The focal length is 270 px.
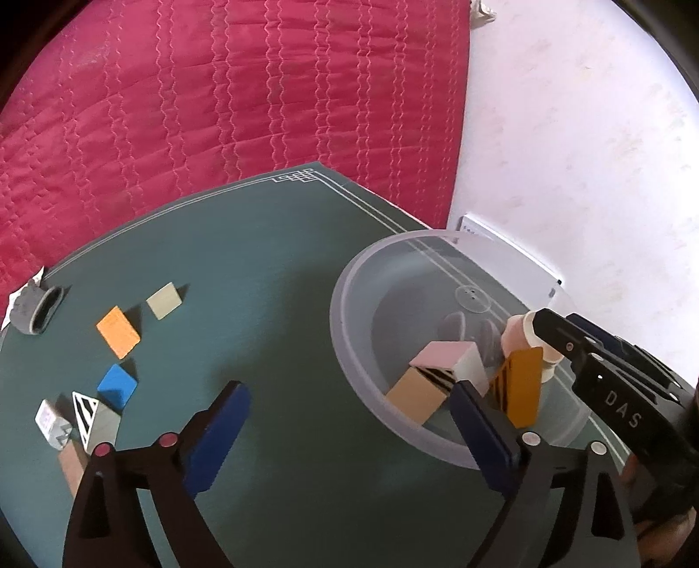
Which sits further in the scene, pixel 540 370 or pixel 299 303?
pixel 299 303

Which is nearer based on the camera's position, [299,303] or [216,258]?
[299,303]

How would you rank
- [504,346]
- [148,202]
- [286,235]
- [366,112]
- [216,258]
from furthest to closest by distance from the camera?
[366,112] → [148,202] → [286,235] → [216,258] → [504,346]

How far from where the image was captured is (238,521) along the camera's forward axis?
10.8 centimetres

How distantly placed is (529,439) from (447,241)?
0.230m

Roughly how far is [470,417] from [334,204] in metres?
0.339

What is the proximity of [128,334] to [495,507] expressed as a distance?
314mm

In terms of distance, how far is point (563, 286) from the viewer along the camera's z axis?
61.2 centimetres

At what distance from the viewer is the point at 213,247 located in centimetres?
28.7

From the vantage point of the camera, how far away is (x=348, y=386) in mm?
177

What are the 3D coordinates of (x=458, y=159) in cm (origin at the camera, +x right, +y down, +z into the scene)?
(34.4, -47.7, 72.7)

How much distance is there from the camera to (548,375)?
17.2 centimetres

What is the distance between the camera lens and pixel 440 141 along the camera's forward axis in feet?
2.101

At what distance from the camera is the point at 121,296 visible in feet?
0.745

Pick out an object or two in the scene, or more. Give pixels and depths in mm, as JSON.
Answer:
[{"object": "green mat", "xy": [262, 244], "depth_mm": 291}, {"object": "pink-topped block", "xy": [441, 354], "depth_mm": 176}, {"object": "tan block", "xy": [417, 395], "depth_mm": 153}]

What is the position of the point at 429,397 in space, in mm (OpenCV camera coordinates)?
(47, 54, 150)

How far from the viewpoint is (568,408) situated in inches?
6.13

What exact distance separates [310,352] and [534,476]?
0.546 ft
